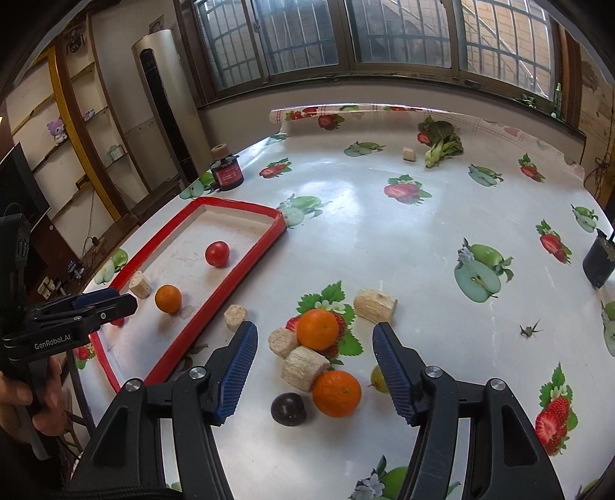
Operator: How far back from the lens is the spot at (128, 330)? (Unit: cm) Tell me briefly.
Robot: Relative to the camera, the spot at (128, 330) sits at a depth of 24.1 centimeters.
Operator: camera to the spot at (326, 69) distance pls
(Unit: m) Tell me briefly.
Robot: The spot at (326, 69) is at a depth of 1.099 meters.
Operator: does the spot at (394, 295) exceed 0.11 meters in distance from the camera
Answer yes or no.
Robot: Yes.
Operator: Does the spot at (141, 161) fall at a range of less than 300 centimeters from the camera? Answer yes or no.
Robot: Yes.
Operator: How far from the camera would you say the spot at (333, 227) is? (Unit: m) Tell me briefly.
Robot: The camera sees the spot at (333, 227) at a depth of 0.304 meters.
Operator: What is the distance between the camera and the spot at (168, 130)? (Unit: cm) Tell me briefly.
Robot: The spot at (168, 130) is at a depth of 140.3 centimeters.
